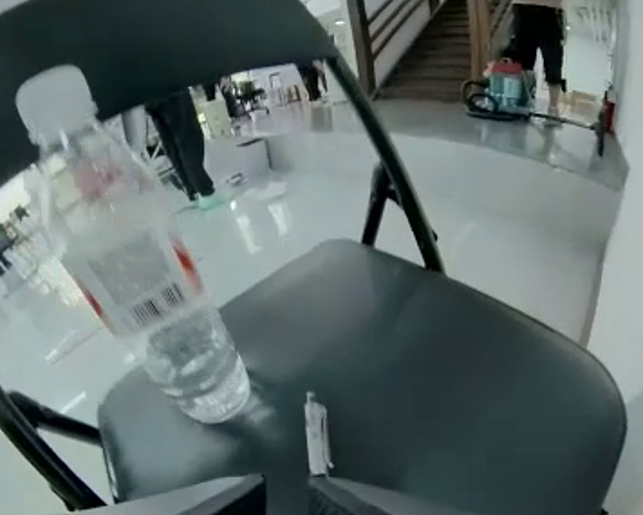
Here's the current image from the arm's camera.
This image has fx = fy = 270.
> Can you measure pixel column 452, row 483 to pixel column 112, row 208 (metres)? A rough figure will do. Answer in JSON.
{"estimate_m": 0.23}
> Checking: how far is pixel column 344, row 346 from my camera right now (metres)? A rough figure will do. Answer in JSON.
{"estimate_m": 0.23}
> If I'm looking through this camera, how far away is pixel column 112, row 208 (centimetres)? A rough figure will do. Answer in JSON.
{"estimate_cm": 10}
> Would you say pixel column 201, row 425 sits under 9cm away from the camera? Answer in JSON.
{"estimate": false}
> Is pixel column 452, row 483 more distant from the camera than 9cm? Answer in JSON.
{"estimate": true}
